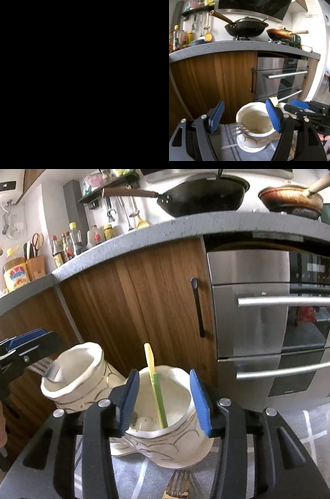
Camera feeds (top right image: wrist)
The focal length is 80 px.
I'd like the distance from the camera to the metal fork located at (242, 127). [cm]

Roughly 11.1 centimeters

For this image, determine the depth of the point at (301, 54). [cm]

Roughly 47.7 centimeters

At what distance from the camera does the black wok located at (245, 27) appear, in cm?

Roughly 44.8 centimeters

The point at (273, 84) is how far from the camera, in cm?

Roughly 52.1 centimeters

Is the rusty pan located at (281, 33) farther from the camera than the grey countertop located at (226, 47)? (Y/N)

Y

